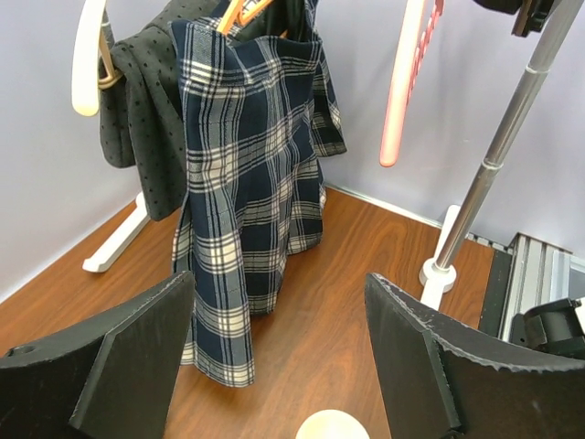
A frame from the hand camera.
- Where does the plaid skirt at [247, 201] sit laterally compared with the fingertips?
- 0.050 metres left
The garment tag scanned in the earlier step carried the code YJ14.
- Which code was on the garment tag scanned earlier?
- YJ14
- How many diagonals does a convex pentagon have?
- A convex pentagon has five diagonals.
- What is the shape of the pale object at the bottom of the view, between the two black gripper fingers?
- Round, like a disc
- Robot self-check: advance 0.13 metres in gripper direction; still short of the plaid skirt at [247, 201]?
- yes
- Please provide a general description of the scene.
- Dark fabric items, one of them plaid, hang above a brown wood-grain surface in front of a pale wall. A metal pole with a white base stands to the right, near a silver slatted object. Two black gripper fingers extend into the view from the bottom.
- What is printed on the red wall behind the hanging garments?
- The wall behind the garments is not red; it is a plain, pale grey-white.
